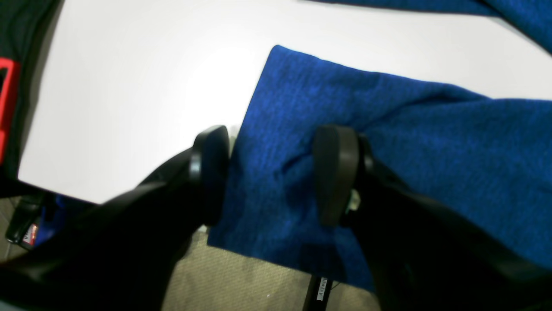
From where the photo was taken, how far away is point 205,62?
125mm

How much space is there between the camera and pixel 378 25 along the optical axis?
0.125 metres

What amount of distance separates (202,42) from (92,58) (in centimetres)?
6.0

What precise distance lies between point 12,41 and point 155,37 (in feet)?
0.247

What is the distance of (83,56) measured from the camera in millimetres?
125

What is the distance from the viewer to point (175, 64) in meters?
0.125

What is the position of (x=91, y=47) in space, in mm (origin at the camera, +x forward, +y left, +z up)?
(124, 102, 59)

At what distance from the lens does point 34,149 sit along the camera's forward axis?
4.93 inches

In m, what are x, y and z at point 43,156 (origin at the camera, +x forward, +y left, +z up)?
(0.125, 0.129, 0.001)

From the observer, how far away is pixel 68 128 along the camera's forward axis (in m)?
0.125

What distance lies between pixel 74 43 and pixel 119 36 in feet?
0.082

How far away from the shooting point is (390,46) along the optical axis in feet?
0.410

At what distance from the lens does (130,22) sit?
0.124 meters

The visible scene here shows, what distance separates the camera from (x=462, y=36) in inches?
4.88

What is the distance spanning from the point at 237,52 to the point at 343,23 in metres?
0.059

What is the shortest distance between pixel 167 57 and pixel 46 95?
0.070m

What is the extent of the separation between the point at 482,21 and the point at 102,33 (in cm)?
20.5

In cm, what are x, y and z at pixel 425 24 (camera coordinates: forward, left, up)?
(12.5, -7.8, 7.2)
